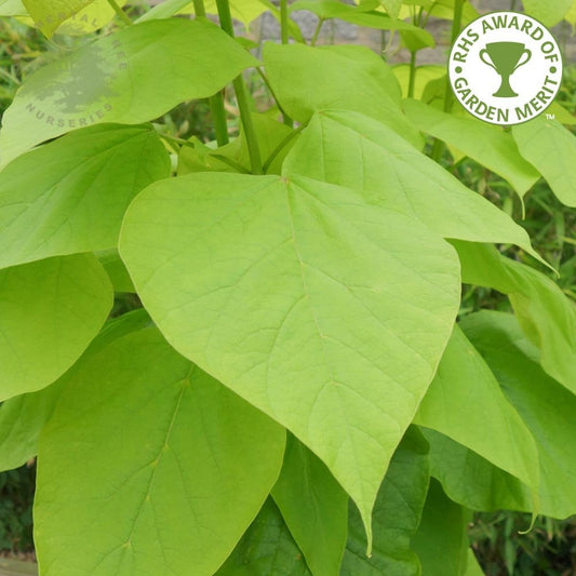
Am I right that the catalpa leaf at [298, 306] is closer to the camera than the leaf stem at [282, 146], or not? Answer yes or no.
Yes
the depth at the surface at [562, 2]? (in centimeters) Roughly is fine.
89 centimetres
How far is the surface at [111, 459] from me, looking through this camera? (in centimeters) Roughly is fine.
81 centimetres
What depth does the camera see the surface at [146, 342] at? (in centimeters) Roughly is fine.
85 centimetres
From where this photo was taken, how far away is the surface at [39, 241]? (in centimeters) Roughly is fine.
78 centimetres
